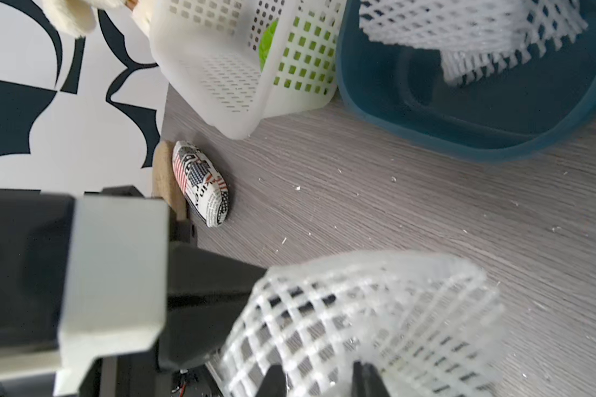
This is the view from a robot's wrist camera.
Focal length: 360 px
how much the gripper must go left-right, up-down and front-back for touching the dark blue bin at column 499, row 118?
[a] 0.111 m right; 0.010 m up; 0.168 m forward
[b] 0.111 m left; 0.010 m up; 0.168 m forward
[a]
